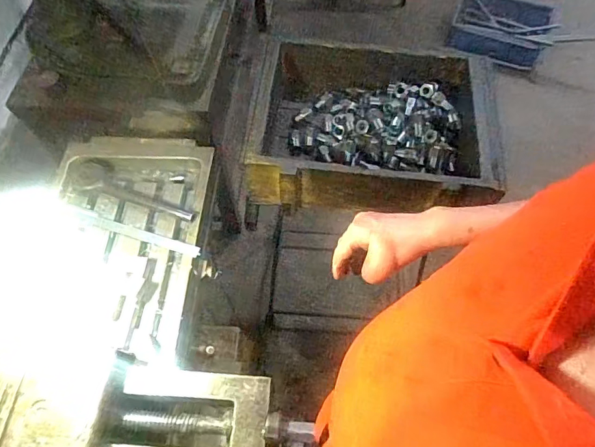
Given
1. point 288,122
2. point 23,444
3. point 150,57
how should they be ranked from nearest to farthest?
1. point 23,444
2. point 288,122
3. point 150,57

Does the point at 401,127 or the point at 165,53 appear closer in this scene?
the point at 401,127

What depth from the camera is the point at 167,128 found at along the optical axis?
0.803 metres

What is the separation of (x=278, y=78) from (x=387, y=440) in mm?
776

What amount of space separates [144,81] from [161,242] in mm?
564

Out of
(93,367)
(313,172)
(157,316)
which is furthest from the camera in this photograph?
(313,172)

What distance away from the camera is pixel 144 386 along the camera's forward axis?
17.41 inches

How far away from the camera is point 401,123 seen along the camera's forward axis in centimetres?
79.5

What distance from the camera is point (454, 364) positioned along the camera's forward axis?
253 mm

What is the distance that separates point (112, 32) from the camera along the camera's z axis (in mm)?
1041

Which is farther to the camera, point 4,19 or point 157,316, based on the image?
point 4,19

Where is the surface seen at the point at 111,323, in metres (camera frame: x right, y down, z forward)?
(-0.222, 0.119, 0.528)

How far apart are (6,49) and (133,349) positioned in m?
1.788

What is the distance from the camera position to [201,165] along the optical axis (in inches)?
27.17

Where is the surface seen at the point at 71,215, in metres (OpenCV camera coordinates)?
(-0.329, -0.012, 0.644)

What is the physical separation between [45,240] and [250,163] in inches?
12.75

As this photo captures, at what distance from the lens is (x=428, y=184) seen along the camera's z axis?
69.9 centimetres

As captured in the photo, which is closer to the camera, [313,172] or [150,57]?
[313,172]

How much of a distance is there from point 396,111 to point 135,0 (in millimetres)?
759

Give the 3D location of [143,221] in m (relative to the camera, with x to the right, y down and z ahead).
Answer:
(-0.221, -0.003, 0.635)

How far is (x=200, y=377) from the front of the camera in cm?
44.7

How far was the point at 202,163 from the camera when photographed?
691mm

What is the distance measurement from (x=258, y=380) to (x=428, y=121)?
567 millimetres
